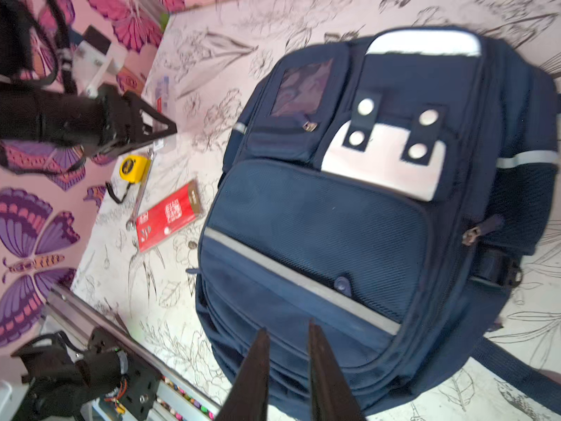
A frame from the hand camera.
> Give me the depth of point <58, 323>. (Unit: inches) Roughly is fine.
22 inches.
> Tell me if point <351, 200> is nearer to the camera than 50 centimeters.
Yes.
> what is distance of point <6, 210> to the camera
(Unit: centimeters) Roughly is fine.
50 centimeters.
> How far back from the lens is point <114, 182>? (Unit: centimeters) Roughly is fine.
58 centimeters.
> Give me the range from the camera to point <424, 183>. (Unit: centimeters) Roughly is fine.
21 centimeters.
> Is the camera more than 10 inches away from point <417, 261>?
No.
